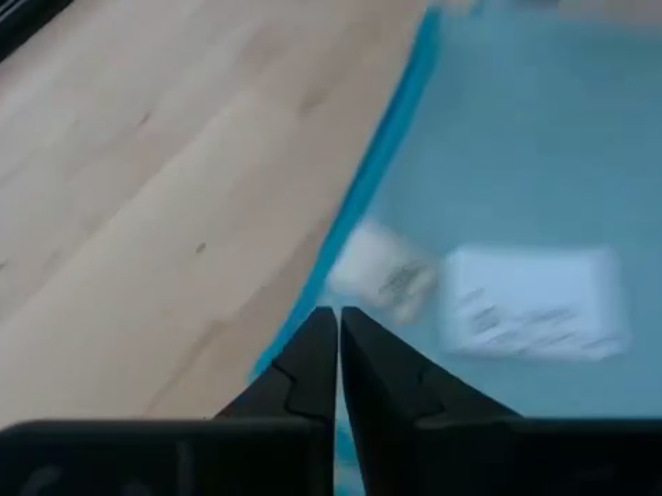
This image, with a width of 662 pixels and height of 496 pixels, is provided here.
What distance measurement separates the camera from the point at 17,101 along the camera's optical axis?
28.7cm

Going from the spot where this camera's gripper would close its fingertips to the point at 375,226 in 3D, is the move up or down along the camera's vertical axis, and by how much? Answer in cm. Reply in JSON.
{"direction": "up", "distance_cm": 2.9}

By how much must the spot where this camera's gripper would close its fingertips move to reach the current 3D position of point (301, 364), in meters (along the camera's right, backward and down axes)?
(-0.007, 0.036, -0.001)

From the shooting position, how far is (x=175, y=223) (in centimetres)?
20.9

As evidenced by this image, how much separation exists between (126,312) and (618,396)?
188mm

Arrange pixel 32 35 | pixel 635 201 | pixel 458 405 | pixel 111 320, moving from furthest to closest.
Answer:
1. pixel 32 35
2. pixel 111 320
3. pixel 635 201
4. pixel 458 405

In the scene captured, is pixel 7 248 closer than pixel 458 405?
No

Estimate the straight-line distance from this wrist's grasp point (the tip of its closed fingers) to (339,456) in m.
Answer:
0.06

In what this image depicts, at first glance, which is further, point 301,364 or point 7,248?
point 7,248

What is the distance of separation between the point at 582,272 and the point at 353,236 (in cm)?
8.3

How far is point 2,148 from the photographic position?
267mm

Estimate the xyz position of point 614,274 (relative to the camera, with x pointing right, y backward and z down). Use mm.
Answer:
(96, -158, 9)

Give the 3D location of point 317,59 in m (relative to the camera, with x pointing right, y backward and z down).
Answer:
(-0.007, -0.238, -0.100)

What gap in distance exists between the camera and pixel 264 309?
0.18m

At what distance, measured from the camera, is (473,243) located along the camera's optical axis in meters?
0.17

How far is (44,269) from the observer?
21.5 cm

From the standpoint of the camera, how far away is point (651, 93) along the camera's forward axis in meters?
0.19

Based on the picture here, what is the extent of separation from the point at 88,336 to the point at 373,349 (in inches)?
6.36

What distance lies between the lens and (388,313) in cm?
16.8

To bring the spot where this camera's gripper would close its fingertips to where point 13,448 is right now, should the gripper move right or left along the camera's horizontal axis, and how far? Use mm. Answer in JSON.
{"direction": "left", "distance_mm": 27}

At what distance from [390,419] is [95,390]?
160mm

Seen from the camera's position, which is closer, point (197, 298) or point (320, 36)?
point (197, 298)

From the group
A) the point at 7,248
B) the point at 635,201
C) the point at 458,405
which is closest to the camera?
the point at 458,405

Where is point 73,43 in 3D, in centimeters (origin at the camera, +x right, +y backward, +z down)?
(-18.2, -30.1, -14.5)

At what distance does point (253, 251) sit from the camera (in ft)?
0.63

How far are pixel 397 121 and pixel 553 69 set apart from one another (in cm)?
7.0

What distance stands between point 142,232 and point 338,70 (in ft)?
0.42
